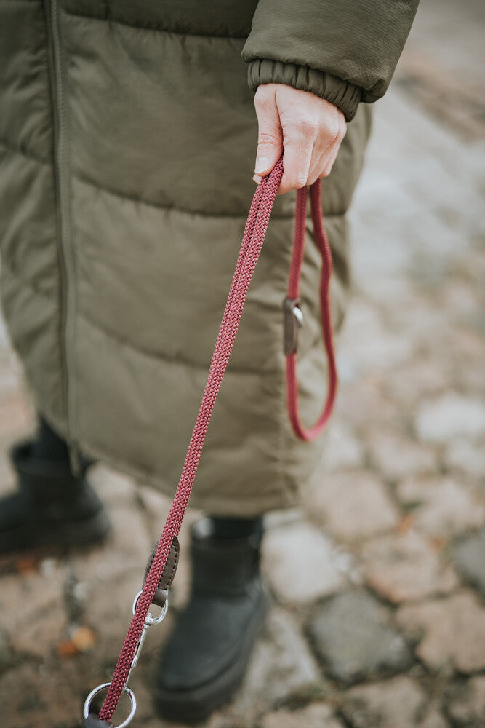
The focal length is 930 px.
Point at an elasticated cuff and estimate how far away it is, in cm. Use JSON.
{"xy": [306, 83], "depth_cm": 77.7}
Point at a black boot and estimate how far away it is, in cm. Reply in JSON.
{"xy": [211, 627], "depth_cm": 120.2}
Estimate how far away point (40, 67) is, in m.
0.93
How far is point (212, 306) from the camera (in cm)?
98.0
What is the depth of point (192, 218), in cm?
94.0
